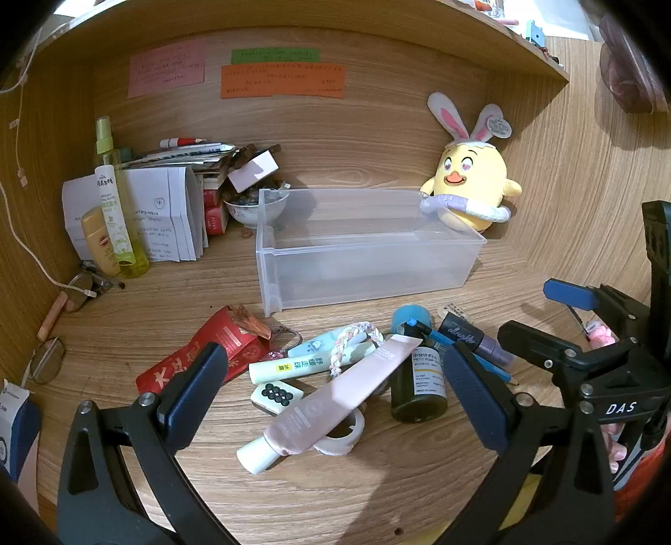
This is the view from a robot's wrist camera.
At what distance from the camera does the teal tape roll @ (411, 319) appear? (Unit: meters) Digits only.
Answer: 0.216
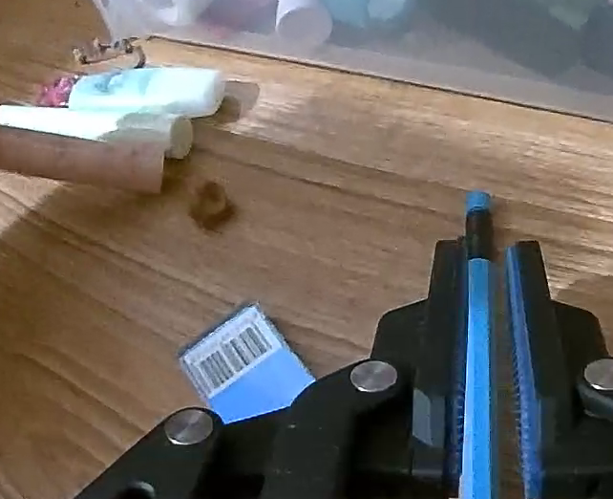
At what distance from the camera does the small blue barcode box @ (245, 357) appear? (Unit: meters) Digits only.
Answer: 0.154
